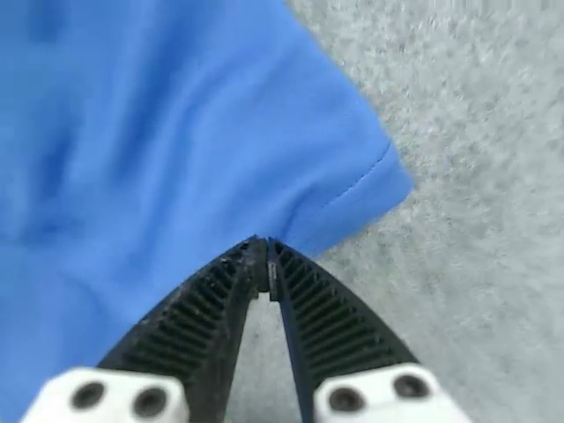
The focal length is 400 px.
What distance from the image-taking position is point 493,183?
0.221 meters

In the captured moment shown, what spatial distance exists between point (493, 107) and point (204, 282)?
0.181 meters

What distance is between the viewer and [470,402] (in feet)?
0.844

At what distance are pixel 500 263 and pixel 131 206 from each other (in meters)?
0.208

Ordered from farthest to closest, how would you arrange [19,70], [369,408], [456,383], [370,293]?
[456,383] → [370,293] → [19,70] → [369,408]

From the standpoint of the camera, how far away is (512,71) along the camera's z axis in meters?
0.207

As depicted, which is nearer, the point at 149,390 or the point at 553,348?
the point at 149,390

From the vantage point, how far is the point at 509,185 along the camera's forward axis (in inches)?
8.79

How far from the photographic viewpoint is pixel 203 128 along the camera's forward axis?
0.182 m

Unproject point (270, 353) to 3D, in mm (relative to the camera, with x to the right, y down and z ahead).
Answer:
(-4, 81, 220)

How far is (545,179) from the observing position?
22.7 cm

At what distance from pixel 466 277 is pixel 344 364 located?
0.177 m

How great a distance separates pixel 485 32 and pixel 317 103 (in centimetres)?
9.5

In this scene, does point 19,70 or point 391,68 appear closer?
point 19,70

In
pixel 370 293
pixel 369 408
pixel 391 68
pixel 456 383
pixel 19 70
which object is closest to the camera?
pixel 369 408

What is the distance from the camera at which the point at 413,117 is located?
203 millimetres

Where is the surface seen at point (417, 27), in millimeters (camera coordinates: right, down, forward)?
(67, -85, 192)

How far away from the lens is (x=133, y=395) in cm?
7.3

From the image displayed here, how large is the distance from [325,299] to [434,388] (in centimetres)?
3.5

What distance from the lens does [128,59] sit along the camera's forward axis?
0.564 ft

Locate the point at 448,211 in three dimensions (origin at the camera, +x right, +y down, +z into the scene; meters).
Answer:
(0.094, 0.004, 0.220)

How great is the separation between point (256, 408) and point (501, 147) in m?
0.198
